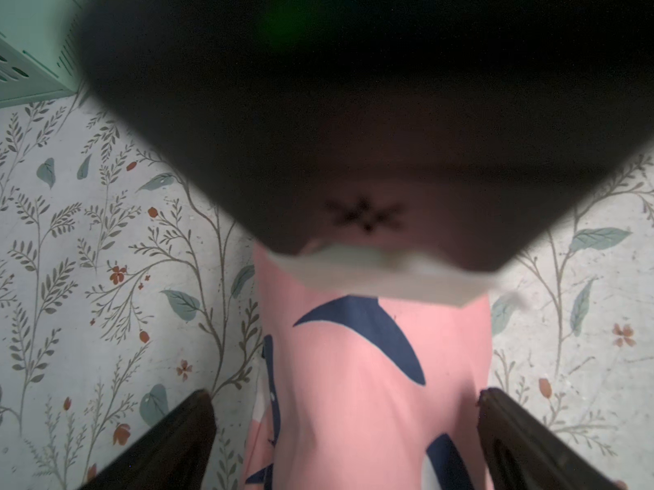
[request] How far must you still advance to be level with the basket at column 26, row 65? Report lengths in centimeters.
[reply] The forward distance from the fingertips along the gripper's axis to the basket at column 26, row 65 is 21.5 cm.
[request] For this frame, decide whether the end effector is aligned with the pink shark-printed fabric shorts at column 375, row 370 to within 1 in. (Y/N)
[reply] Y
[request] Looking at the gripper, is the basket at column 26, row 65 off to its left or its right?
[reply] With respect to the fingers, the basket at column 26, row 65 is located on the left.
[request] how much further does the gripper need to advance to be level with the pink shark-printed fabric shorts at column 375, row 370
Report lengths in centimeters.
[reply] The axial distance from the jaws to the pink shark-printed fabric shorts at column 375, row 370 is 0.6 cm.
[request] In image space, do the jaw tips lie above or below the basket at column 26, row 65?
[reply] In the picture, the jaw tips are below the basket at column 26, row 65.
